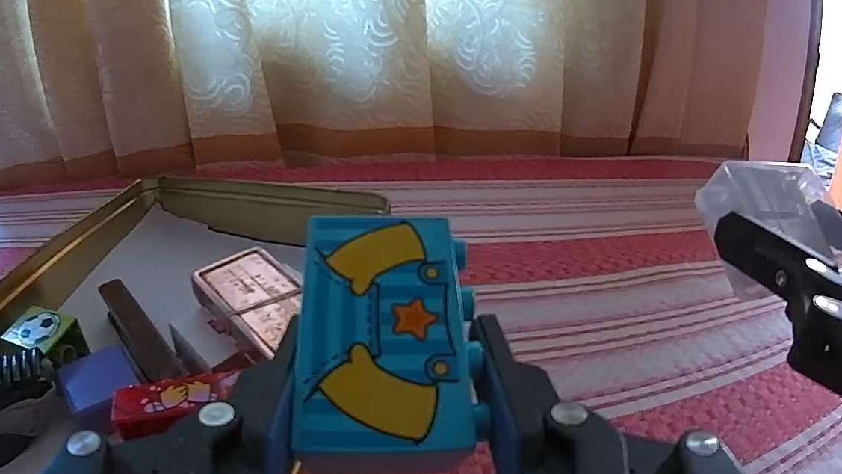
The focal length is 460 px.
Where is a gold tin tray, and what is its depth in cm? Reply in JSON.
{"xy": [261, 211], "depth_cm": 31.3}
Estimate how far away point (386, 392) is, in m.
0.090
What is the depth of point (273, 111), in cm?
46.0
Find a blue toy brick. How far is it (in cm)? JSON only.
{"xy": [382, 377], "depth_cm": 9.2}
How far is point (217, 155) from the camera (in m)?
0.447
